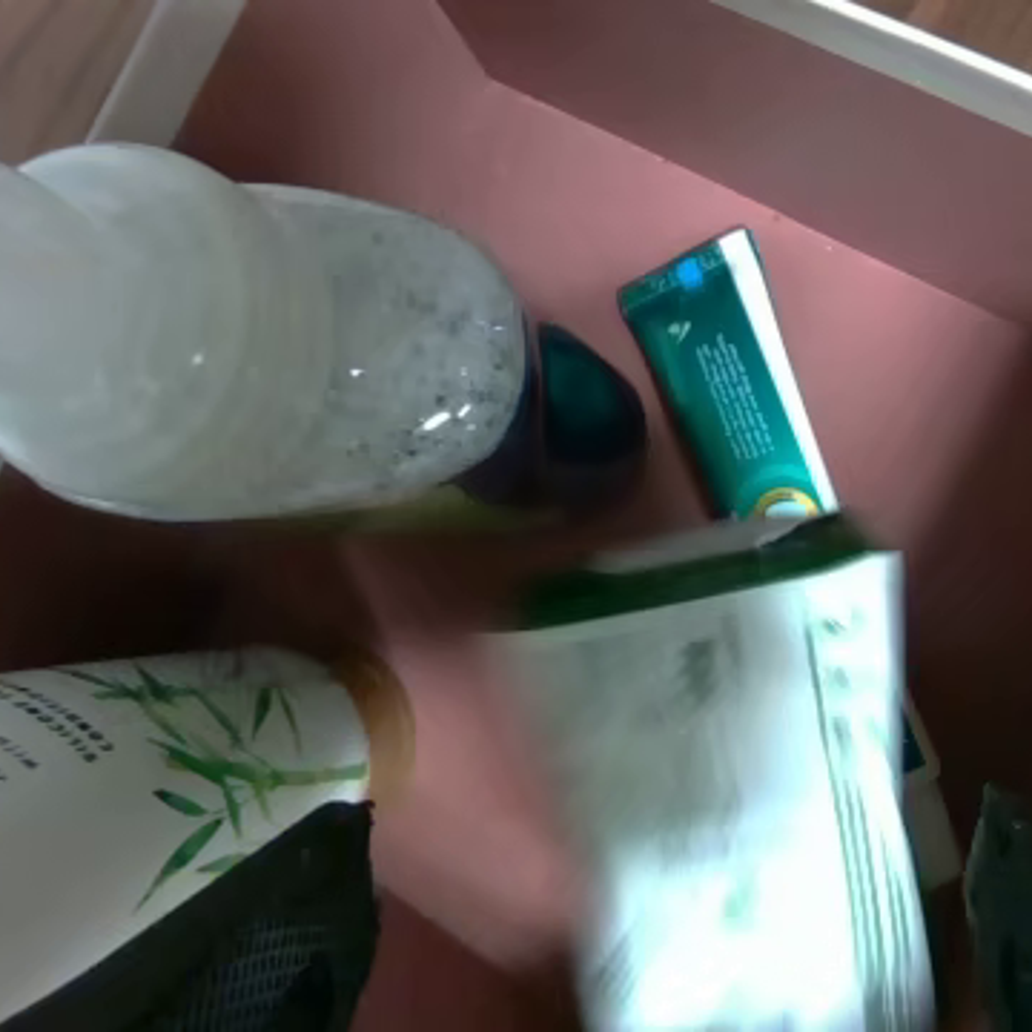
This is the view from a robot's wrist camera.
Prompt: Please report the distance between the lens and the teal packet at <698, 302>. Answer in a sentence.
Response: It's roughly 20.8 centimeters from the lens.

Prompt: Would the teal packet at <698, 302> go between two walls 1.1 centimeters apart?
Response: No

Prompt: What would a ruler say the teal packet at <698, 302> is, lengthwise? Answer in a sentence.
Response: I'd put the teal packet at <698, 302> at 6.2 centimeters.

